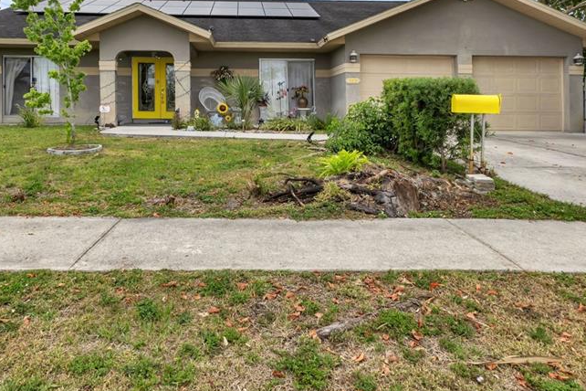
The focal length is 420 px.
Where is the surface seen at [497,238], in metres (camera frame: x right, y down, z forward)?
(1.95, 0.40, 4.41)

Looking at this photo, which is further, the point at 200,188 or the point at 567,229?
the point at 200,188

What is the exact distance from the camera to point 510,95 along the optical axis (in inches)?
565

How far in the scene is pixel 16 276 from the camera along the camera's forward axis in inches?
118

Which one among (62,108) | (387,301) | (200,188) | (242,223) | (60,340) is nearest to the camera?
(60,340)

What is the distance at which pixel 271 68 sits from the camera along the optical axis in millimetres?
14986

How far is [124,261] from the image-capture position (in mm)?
3402

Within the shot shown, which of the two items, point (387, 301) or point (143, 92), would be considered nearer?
point (387, 301)

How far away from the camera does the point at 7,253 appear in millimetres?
3434

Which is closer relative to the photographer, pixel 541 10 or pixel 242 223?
pixel 242 223

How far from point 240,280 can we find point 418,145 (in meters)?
4.56

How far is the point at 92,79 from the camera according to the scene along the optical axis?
1389 centimetres

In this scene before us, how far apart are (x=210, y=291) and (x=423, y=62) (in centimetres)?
1291

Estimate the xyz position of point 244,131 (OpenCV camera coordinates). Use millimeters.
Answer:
(-1480, -1907, 12122)

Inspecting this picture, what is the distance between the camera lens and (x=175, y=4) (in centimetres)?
1754

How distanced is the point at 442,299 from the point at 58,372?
7.93ft

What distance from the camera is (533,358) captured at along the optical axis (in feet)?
8.14

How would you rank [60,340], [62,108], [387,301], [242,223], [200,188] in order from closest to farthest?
[60,340]
[387,301]
[242,223]
[200,188]
[62,108]

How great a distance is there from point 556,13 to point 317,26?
736 centimetres

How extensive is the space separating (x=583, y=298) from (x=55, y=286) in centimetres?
369

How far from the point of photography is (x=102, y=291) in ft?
9.46

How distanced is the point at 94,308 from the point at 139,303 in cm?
28

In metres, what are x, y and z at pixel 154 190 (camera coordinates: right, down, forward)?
(-1.95, -0.08, 5.68)
